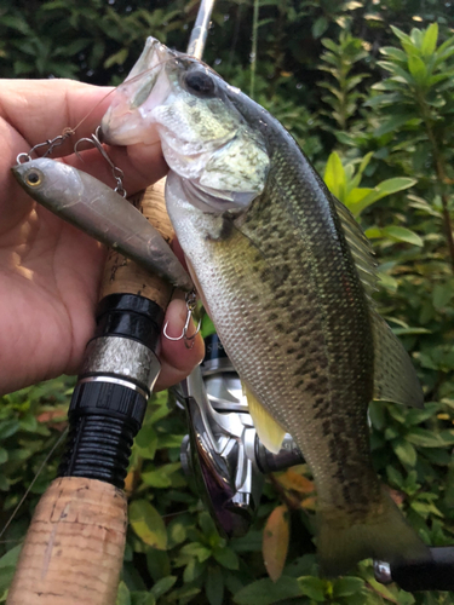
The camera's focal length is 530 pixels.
the silver swimbait lure at pixel column 101, row 215 width, estimated - 1.6 cm.
the fish at pixel column 279, row 289 max extent - 21.3 cm.
range to the fish at pixel column 279, row 289 - 19.5 cm.
lens-to-silver swimbait lure at pixel column 101, row 215 distance - 17.9 cm.
